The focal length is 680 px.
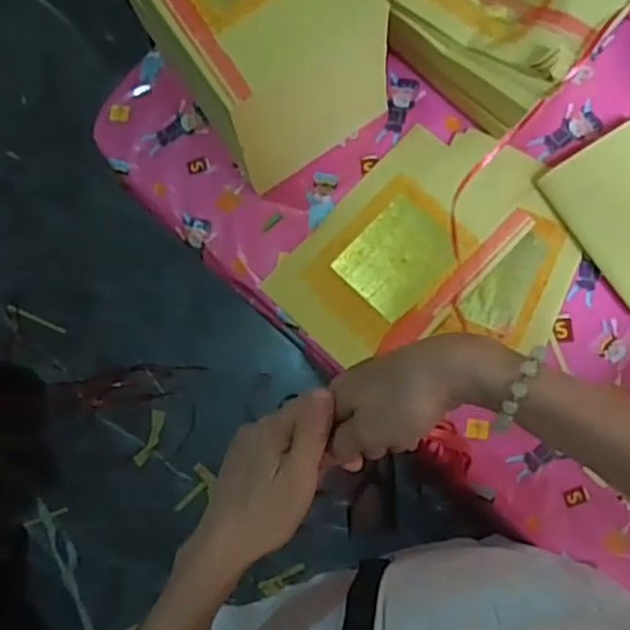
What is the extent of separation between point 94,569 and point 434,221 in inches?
43.22

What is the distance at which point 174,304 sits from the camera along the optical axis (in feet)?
5.037

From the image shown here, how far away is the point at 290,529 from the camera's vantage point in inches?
15.51

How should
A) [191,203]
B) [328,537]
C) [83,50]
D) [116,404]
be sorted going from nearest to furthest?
[191,203], [328,537], [116,404], [83,50]

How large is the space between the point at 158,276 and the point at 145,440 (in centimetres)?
36.8

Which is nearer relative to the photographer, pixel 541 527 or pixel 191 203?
pixel 541 527

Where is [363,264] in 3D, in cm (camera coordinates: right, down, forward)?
(4.8, -4.8, 67.2)

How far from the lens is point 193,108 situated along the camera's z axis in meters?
0.727

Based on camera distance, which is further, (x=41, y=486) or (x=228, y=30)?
(x=41, y=486)

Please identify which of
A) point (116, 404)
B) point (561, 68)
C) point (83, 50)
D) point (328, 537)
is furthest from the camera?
point (83, 50)

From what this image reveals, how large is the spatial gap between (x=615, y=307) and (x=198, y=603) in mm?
464

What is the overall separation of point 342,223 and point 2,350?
1.058 metres

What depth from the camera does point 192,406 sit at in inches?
57.83

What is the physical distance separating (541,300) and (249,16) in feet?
1.179

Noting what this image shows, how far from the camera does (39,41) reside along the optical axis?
1.619 m

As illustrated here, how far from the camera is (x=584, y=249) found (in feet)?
2.115

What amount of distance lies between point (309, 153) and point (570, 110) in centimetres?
26.2

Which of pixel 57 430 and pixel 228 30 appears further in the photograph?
pixel 57 430

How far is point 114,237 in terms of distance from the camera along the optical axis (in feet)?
5.119

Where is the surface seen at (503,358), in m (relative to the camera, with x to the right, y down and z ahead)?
(0.097, 0.023, 0.342)

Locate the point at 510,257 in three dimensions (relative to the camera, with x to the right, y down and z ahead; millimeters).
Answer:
(190, -55, 652)

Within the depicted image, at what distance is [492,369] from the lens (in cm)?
34.1

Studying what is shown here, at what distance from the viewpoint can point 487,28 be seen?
23.91 inches
